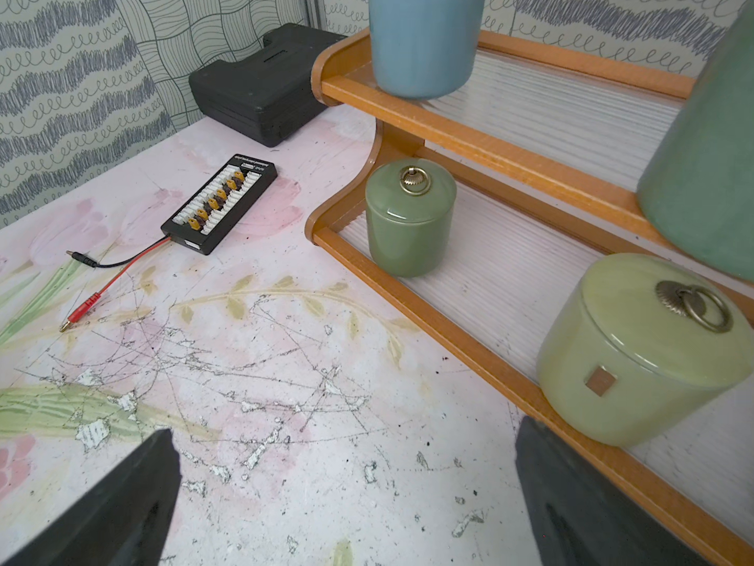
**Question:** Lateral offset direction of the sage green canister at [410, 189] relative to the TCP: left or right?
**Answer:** right

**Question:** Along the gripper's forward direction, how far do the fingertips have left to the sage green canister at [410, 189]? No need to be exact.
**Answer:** 20 cm

